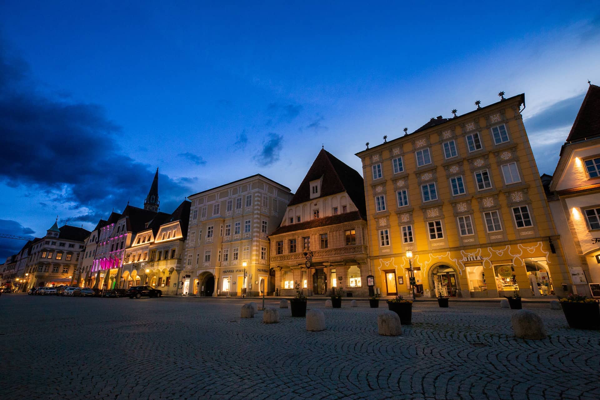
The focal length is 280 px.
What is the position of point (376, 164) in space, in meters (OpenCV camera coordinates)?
(8.91, -4.14, 32.94)

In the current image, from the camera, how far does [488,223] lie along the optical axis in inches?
982

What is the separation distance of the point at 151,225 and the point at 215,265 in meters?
27.3

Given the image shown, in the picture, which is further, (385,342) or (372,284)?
(372,284)

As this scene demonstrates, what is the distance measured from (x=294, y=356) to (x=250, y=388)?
1.97m

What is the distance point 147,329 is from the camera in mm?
10453

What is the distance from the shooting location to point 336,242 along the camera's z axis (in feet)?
108

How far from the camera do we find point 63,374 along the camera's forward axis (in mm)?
5375

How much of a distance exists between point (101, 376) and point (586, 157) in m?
31.0

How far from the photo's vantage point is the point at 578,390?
397 centimetres

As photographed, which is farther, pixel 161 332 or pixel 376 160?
pixel 376 160

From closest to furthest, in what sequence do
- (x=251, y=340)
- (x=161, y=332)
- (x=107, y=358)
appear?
(x=107, y=358)
(x=251, y=340)
(x=161, y=332)

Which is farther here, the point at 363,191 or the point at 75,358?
the point at 363,191

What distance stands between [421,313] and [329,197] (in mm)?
24079

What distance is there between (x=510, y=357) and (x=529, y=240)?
22395 mm

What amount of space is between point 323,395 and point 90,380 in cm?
415

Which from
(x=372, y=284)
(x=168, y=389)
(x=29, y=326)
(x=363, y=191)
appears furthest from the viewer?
(x=363, y=191)

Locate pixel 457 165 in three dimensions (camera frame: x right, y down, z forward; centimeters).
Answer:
(1534, -337, 2759)

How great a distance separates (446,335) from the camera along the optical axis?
782 cm

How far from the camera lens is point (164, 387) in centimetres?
454

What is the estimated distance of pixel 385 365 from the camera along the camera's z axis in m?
5.24

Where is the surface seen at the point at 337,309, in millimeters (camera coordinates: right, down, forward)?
(2194, 6380, 16453)

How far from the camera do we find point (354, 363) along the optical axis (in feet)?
17.9
